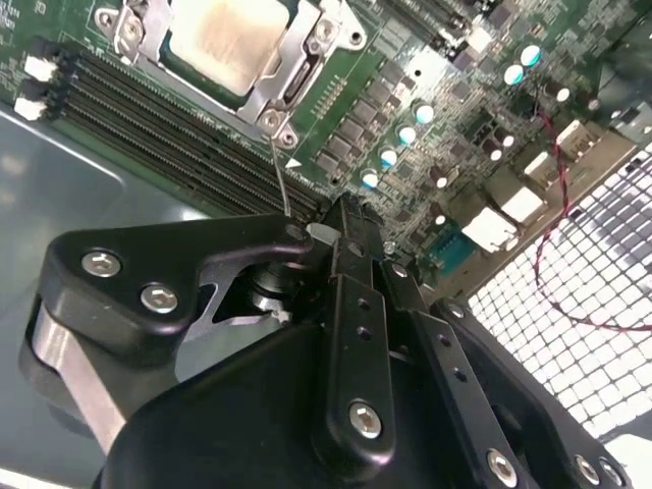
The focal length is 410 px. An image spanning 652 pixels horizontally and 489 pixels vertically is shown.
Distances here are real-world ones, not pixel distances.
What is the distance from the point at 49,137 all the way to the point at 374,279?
0.590 ft

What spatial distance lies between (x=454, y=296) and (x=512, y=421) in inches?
5.01

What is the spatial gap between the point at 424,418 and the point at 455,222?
0.536 ft

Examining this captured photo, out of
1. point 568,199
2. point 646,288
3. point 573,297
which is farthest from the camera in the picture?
point 568,199

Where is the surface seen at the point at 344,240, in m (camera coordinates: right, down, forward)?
(0.006, -0.001, 0.121)

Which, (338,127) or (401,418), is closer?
(401,418)

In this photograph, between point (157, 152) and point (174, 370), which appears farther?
point (157, 152)

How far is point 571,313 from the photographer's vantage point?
155 mm

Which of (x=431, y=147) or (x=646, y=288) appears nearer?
(x=646, y=288)

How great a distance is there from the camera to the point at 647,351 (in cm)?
12.6

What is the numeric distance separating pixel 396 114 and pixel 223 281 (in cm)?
13.5

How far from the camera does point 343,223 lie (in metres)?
0.137

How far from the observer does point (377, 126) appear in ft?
0.647

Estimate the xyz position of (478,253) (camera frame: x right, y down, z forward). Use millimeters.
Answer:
(83, 6, 216)

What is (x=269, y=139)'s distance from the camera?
200 millimetres

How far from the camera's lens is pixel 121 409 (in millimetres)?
60

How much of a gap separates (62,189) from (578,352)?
24.1 cm

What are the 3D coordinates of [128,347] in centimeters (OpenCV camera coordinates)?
(-3.2, 1.7, 6.6)

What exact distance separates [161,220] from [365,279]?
0.141m

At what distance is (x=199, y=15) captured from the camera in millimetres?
166

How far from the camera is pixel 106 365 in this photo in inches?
2.57

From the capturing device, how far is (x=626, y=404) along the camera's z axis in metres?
0.123

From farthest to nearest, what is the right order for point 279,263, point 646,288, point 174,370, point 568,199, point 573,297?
point 568,199, point 573,297, point 646,288, point 279,263, point 174,370
